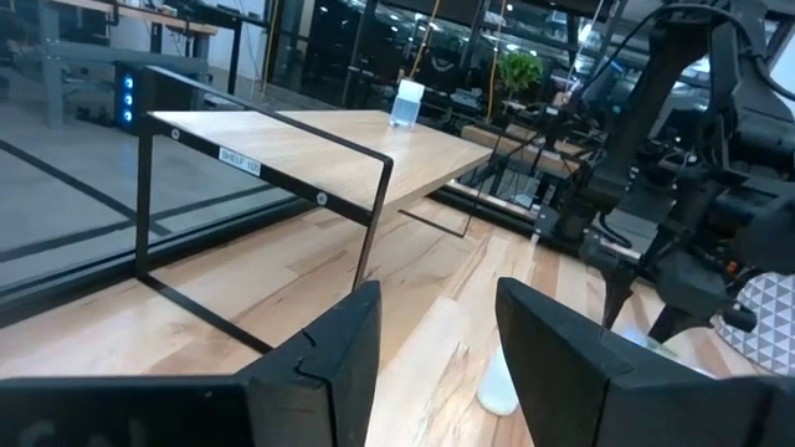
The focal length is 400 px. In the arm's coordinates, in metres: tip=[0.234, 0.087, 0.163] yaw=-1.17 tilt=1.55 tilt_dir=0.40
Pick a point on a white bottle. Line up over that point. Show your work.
White bottle: pixel (498, 397)
Spot straight below the gripper: below the picture
Error right in the picture: about 0.117 m
Error up in the picture: about 0.155 m
Picture right, in the arm's axes = (cos(yaw), sin(yaw)) = (cos(-1.17), sin(-1.17)) = (0.390, -0.921)
Picture up, in the arm's axes = (-sin(yaw), cos(yaw)) = (0.921, 0.390)
Move = error right * picture right + error up * picture up = 0.117 * (0.390, -0.921) + 0.155 * (0.921, 0.390) = (0.188, -0.047) m
Target = tip + move = (0.234, 0.087) + (0.188, -0.047) = (0.422, 0.040) m
Length of the move = sqrt(0.188^2 + (-0.047)^2) = 0.194 m
Lined up before the move (within 0.02 m)? 0.194 >= 0.02, so no
